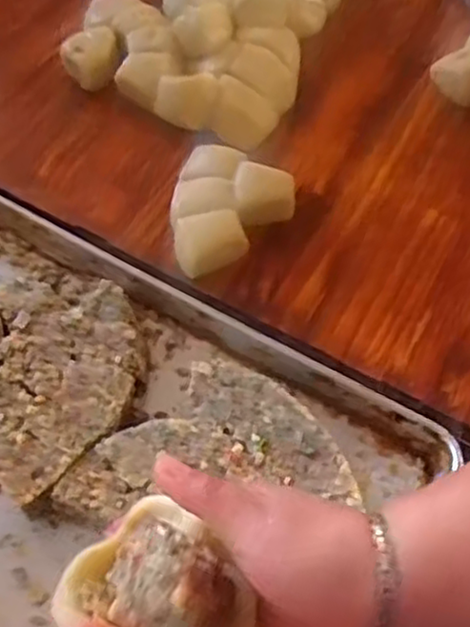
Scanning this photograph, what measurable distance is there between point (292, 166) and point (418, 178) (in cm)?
13.7

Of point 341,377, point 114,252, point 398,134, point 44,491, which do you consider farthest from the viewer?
point 398,134

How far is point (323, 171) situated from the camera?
2.527 feet

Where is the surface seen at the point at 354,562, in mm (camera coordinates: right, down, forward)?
(52, 109, 308)

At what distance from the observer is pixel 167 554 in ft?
1.10

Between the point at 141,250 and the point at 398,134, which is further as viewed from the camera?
the point at 398,134

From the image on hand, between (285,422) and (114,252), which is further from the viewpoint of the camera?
(114,252)

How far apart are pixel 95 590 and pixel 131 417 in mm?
305

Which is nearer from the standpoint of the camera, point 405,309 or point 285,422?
point 285,422

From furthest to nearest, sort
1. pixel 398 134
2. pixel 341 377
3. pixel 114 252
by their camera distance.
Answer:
pixel 398 134 → pixel 114 252 → pixel 341 377

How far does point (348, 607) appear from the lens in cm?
30.9

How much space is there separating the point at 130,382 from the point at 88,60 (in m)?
0.39

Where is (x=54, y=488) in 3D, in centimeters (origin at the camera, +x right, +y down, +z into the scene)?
(-14.4, 14.0, 57.5)

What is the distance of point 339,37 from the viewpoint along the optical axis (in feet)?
2.84

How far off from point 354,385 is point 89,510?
0.25m

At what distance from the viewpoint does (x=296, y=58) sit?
838mm

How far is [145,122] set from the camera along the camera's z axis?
0.81m

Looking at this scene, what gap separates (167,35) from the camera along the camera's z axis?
0.81 meters

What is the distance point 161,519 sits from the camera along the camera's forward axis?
0.36 metres

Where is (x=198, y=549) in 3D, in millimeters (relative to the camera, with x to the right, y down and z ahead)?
(-18, 115, 348)

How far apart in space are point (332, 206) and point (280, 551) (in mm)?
488

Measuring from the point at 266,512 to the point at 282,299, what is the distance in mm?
368

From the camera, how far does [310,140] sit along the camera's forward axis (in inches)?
31.01
